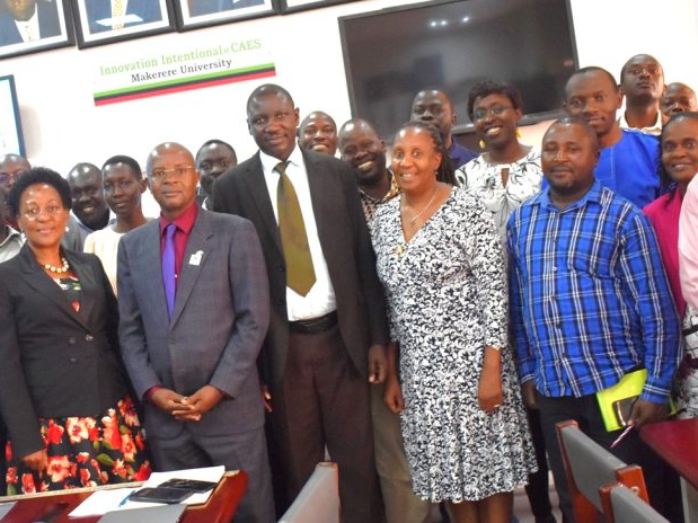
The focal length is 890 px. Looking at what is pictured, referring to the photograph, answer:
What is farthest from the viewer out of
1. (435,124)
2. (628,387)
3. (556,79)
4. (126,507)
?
(556,79)

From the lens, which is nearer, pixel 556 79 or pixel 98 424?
pixel 98 424

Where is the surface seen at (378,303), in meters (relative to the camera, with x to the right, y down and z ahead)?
(0.10, 0.15, 3.17)

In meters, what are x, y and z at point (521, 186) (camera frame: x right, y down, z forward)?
(0.68, -0.30, 3.49)

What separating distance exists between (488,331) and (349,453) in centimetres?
66

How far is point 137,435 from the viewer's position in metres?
2.87

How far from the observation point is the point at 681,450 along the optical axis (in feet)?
6.46

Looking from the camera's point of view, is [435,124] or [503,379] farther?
[435,124]

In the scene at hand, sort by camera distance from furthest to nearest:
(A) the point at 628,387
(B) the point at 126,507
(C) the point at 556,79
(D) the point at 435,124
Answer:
1. (C) the point at 556,79
2. (D) the point at 435,124
3. (A) the point at 628,387
4. (B) the point at 126,507

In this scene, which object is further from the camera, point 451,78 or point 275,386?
point 451,78

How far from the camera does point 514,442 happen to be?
118 inches

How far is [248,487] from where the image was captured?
9.14ft

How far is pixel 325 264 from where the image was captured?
10.2 ft

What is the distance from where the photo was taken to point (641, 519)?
141 centimetres

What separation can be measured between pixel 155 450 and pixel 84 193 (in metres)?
1.85

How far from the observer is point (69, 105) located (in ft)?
19.2

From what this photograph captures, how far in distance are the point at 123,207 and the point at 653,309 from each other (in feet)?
7.40

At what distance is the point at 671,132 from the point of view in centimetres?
300

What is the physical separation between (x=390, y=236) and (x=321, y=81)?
2842mm

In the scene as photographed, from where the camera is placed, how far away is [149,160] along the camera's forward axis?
2.99m

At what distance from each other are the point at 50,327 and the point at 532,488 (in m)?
1.90

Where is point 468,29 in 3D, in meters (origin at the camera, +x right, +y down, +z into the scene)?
(0.75, -1.46, 5.54)

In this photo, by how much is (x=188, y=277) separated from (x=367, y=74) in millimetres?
3082
